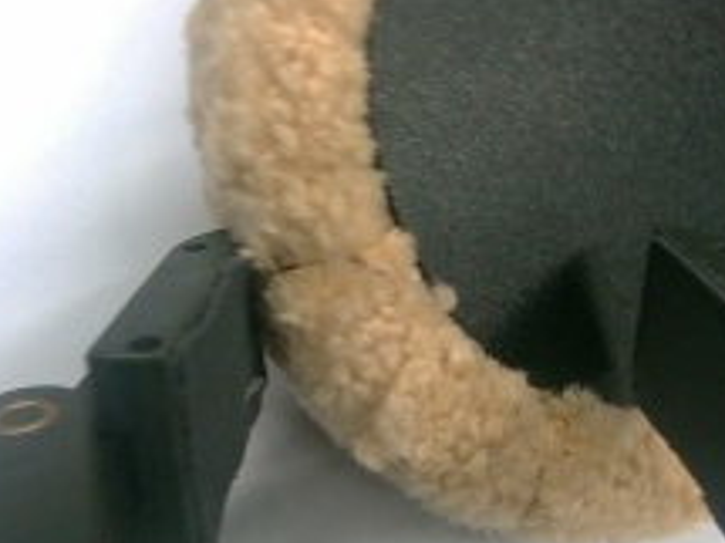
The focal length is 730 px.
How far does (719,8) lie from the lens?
0.351 feet

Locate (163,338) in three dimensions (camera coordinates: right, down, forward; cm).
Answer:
(-1.9, 0.7, 7.3)

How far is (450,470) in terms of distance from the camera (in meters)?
0.092

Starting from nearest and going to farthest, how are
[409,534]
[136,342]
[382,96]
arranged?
[136,342]
[382,96]
[409,534]

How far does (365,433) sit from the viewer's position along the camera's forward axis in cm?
9.1

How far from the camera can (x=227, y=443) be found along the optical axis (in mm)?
83

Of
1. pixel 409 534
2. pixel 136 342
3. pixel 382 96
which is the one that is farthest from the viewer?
pixel 409 534

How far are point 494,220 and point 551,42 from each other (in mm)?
25

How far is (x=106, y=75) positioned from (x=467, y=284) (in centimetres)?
9.0

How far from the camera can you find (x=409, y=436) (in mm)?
90

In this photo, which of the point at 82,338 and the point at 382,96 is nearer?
the point at 382,96

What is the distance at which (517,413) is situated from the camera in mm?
95

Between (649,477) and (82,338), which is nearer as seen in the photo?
(649,477)

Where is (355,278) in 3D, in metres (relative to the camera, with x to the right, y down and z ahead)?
(-0.001, 0.001, 0.093)

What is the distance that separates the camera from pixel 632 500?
101mm

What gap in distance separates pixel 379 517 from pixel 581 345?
4.7 centimetres

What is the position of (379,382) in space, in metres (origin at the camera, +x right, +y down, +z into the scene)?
(0.002, 0.014, 0.090)

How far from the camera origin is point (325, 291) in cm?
9.2

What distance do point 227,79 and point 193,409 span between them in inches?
1.60

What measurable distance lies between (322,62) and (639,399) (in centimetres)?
6.2

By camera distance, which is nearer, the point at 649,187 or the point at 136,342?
the point at 136,342

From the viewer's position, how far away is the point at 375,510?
12.3 cm
